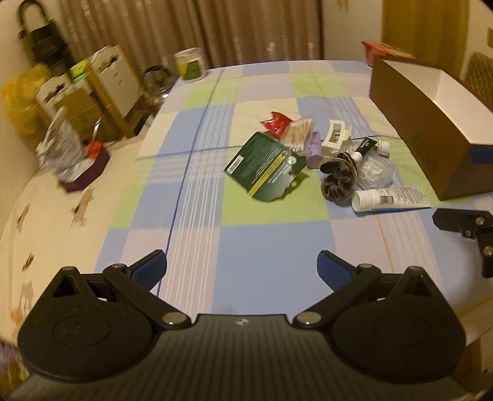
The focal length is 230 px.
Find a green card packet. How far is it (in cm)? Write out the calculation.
Location: (264, 166)
Opposite edges: (246, 190), (282, 144)
Span in the image = √((282 - 246)² + (190 - 144)²) = 58 px
Actual span ≈ 8.8 cm
Distance from the camera = focal length × actual span / span in the image = 230 × 8.8 / 58 = 34.9 cm
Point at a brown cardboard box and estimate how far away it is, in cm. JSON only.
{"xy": [423, 92], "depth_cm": 25.8}
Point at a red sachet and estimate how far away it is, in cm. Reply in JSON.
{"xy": [279, 121], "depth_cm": 40.4}
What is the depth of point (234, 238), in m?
0.291
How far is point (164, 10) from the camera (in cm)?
108.6
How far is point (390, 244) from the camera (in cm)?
24.5
